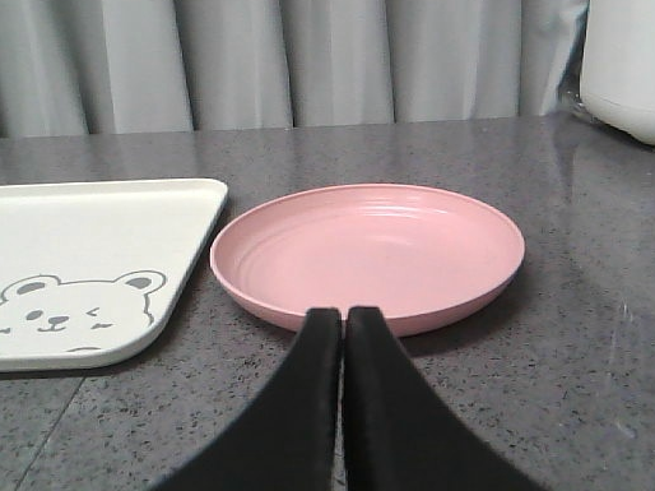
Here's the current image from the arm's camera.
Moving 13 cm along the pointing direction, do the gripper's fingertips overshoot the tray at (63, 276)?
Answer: No.
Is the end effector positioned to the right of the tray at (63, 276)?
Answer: Yes.
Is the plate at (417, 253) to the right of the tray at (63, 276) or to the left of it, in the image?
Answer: Right.
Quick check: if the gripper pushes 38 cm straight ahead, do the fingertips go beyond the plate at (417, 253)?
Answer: Yes.
